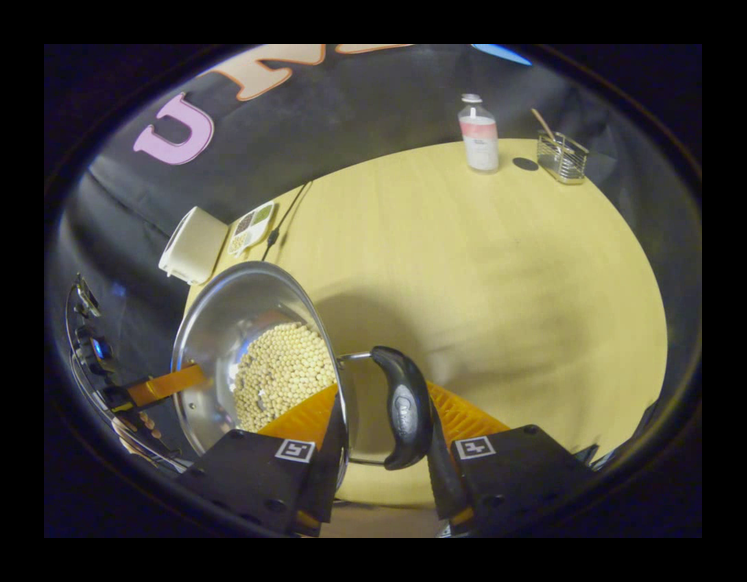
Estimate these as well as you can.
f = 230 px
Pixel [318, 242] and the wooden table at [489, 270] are 30 centimeters apart.
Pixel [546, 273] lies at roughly 22 centimeters from the camera.
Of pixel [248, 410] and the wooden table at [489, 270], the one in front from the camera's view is pixel [248, 410].
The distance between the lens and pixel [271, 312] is 23 centimeters.
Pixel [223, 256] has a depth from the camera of 54 centimeters.
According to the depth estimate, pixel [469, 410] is 9 centimeters from the camera.
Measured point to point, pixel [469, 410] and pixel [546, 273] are 24 centimeters apart.
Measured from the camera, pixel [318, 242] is 40 centimeters away.
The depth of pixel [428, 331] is 26 centimeters.
